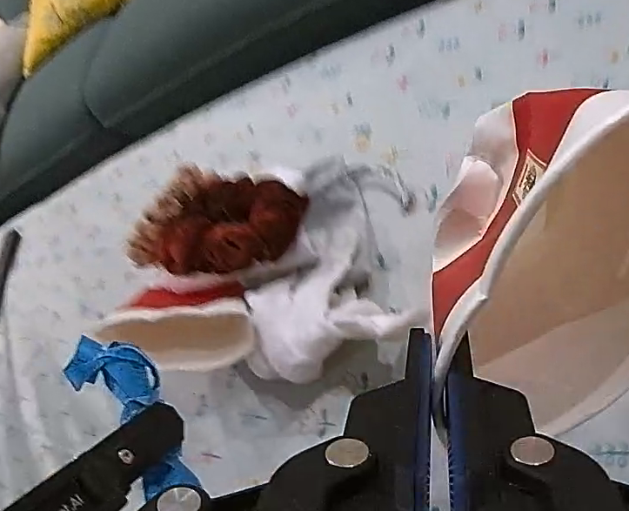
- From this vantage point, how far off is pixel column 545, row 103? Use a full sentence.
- The distance from the camera to pixel column 545, row 103 is 125 mm.
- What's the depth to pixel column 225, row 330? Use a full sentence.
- From the viewpoint of this photo, pixel column 225, row 330 is 281 mm away.
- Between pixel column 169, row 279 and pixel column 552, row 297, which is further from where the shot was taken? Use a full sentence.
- Between pixel column 552, row 297 and pixel column 169, row 279, the greater distance from the camera belongs to pixel column 169, row 279.
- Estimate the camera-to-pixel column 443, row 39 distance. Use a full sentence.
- Pixel column 443, row 39 appears at a camera distance of 350 mm.
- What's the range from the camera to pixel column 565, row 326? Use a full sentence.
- Pixel column 565, row 326 is at a depth of 147 mm.
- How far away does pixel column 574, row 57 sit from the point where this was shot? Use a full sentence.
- Pixel column 574, row 57 appears at a camera distance of 276 mm.
